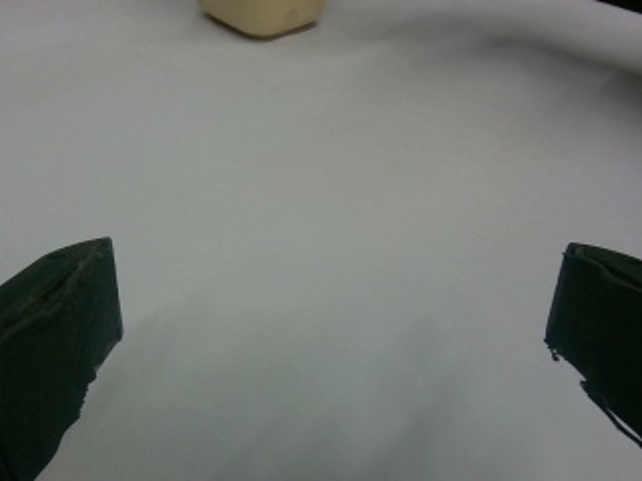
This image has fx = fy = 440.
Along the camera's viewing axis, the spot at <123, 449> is 125mm out.
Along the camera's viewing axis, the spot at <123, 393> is 136mm out.
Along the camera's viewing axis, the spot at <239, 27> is 324mm out.
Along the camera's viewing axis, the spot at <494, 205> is 228mm out.
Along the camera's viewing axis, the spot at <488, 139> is 272mm out.
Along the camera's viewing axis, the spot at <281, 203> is 207mm out.
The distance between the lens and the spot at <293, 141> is 244mm.
